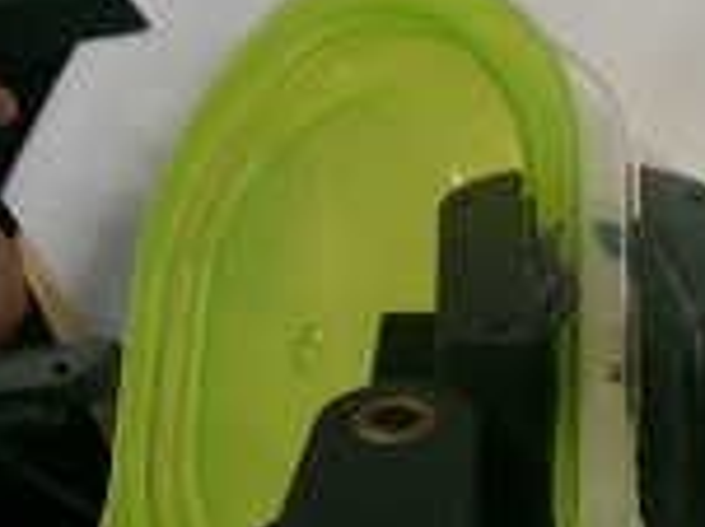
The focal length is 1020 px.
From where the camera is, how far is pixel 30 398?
0.754 ft

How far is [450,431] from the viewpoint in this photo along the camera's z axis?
0.234 ft

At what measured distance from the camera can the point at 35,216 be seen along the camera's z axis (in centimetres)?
43.6

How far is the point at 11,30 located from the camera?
26.9cm

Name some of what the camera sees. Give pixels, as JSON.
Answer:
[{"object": "wall", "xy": [585, 268]}]

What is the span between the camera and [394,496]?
0.065 metres

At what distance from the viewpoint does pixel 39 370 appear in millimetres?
227
